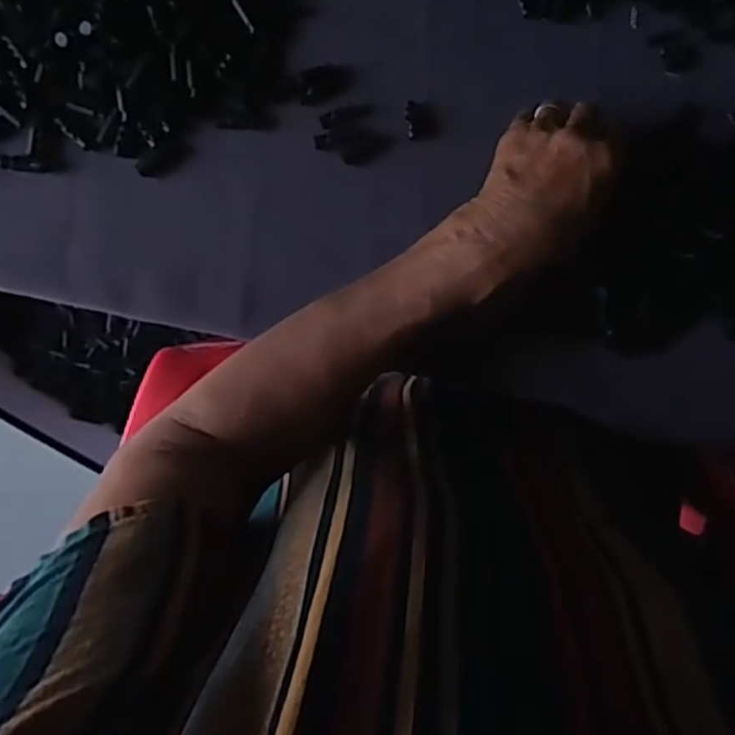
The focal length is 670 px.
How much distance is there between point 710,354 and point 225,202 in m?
0.320

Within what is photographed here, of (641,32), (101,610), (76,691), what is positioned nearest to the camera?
(76,691)

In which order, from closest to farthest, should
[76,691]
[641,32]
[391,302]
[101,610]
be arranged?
[76,691] < [101,610] < [391,302] < [641,32]

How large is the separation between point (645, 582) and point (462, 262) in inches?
6.79

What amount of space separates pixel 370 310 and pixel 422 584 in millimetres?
142

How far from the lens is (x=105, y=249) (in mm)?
435

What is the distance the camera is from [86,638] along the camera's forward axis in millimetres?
251

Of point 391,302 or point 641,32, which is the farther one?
point 641,32

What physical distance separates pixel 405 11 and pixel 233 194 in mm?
161

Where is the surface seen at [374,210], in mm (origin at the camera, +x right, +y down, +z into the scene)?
(5, -102, 420)

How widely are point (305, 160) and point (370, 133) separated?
4.4 centimetres

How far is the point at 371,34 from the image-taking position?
15.97 inches

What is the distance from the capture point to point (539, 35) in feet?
1.309

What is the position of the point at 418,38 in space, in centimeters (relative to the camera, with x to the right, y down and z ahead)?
(3.2, -21.4, 40.4)

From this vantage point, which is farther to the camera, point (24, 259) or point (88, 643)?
point (24, 259)

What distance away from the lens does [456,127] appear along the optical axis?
0.405m

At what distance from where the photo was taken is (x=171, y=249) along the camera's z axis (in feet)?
1.412

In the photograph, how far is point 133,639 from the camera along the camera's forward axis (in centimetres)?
25.2

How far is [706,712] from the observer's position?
0.253 meters

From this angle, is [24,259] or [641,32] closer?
[641,32]

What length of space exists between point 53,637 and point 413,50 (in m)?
0.345

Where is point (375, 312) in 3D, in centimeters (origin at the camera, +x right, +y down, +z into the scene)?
(0.5, -3.1, 35.1)

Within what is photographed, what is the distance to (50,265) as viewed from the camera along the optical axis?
1.445 ft
